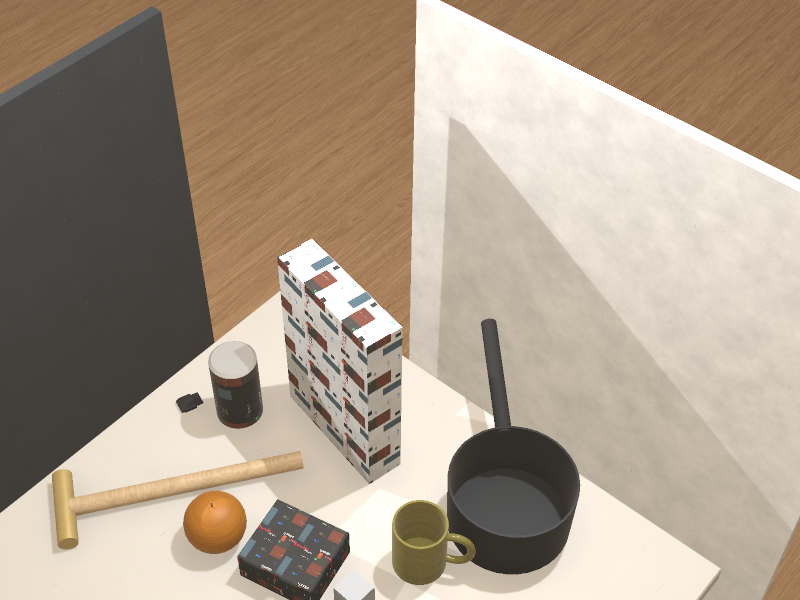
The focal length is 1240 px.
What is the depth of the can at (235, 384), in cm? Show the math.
Actual size ≈ 6.4 cm
Opposite edges: (212, 388), (259, 381)
Size in the image = √((259 - 212)² + (388 - 381)²) = 48 px
Distance from the camera = focal length × actual size / size in the image = 1240 × 6.4 / 48 = 165.3 cm
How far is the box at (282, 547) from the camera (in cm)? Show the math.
Actual size ≈ 11.7 cm
Opposite edges: (253, 533), (335, 574)
Size in the image = √((335 - 253)² + (574 - 533)²) = 92 px
Distance from the camera = focal length × actual size / size in the image = 1240 × 11.7 / 92 = 157.7 cm
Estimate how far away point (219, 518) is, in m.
1.57
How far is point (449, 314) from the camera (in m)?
2.28
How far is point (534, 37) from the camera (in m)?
3.86
